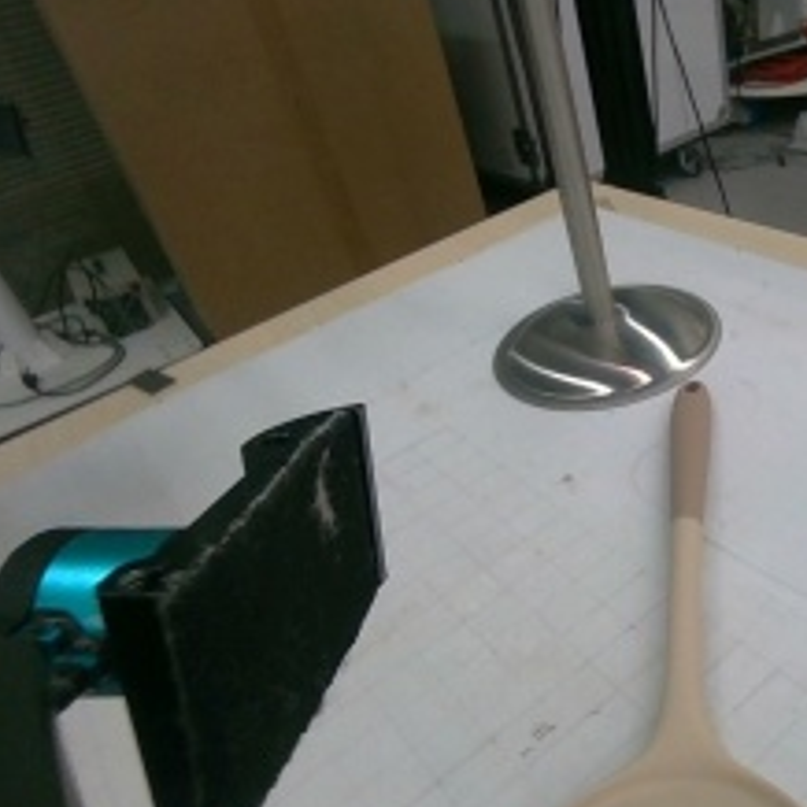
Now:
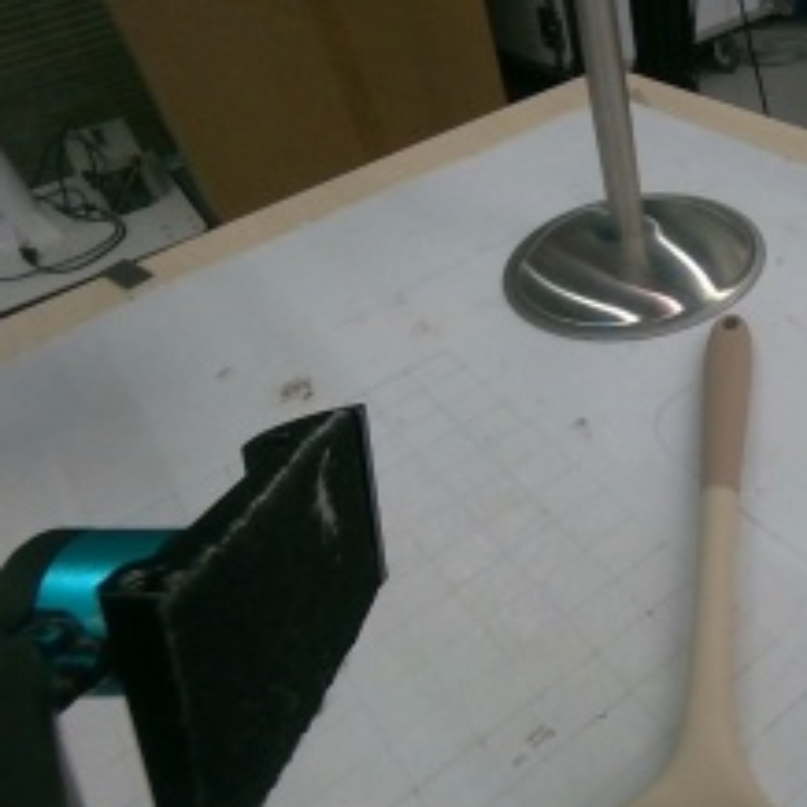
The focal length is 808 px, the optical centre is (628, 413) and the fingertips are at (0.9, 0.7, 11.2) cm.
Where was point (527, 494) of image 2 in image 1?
[522, 539]
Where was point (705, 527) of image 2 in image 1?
[674, 552]
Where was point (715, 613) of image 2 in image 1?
[685, 621]
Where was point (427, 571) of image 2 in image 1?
[439, 608]
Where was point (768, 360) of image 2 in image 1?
[726, 417]
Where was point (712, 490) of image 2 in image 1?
[679, 522]
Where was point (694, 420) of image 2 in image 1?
[663, 468]
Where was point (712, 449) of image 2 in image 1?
[678, 490]
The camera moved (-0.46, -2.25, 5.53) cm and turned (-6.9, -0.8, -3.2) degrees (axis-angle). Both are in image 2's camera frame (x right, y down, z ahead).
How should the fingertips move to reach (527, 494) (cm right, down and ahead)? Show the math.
Match in image 1: (522, 539)
Lens distortion: small
Corrected for the turn = (522, 539) rotated by (6.9, 0.8, 3.2) degrees = (530, 435)
Disparity in y = 435 - 494 = -59 px
Pixels from centre = 435 - 413 = 22 px
Depth = (focal length × move down - pixels from centre × move ahead) / disparity = (808 × (-2.25) - 22 × 5.53) / (-59) = (-1818 - 121.66) / (-59) = -1939.66 / (-59) = 32.9 cm
Right of the camera = (x - centre x) × depth / focal length = (527 - 628) × 32.9 / 808 = -4.1 cm
Down from the camera = (y - centre y) × depth / focal length = (494 - 413) × 32.9 / 808 = 3.3 cm
Offset = (right, down, depth) - fingertips = (-4.1, 3.3, 32.9) - (0.9, 0.7, 11.2) = (-5.0, 2.6, 21.7) cm
Between the fingers? no
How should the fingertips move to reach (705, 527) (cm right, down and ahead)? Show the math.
Match in image 1: (674, 552)
Lens distortion: small
Corrected for the turn = (674, 552) rotated by (6.9, 0.8, 3.2) degrees = (680, 456)
Disparity in y = 456 - 527 = -71 px
Pixels from centre = 456 - 413 = 43 px
Depth = (focal length × move down - pixels from centre × move ahead) / disparity = (808 × (-2.25) - 43 × 5.53) / (-71) = (-1818 - 237.79) / (-71) = -2055.79 / (-71) = 29.0 cm
Right of the camera = (x - centre x) × depth / focal length = (705 - 628) × 29.0 / 808 = 2.8 cm
Down from the camera = (y - centre y) × depth / focal length = (527 - 413) × 29.0 / 808 = 4.1 cm
Offset = (right, down, depth) - fingertips = (2.8, 4.1, 29.0) - (0.9, 0.7, 11.2) = (1.9, 3.4, 17.8) cm
Between the fingers? no
